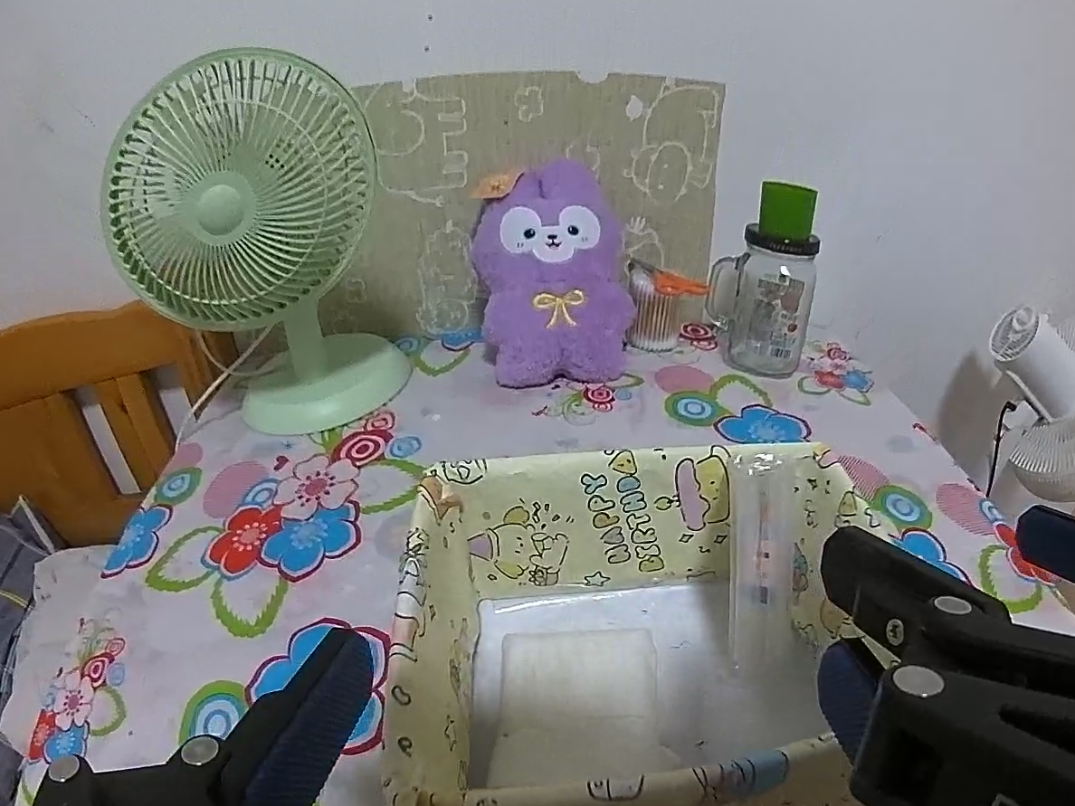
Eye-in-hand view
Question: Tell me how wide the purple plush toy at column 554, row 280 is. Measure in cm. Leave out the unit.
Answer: 13.1

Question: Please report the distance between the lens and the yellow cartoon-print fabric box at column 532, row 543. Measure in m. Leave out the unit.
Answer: 0.264

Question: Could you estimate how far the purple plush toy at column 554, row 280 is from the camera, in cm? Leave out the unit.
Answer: 46.0

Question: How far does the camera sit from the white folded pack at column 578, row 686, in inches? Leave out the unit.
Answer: 9.0

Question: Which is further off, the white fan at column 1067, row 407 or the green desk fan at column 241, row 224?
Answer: white fan

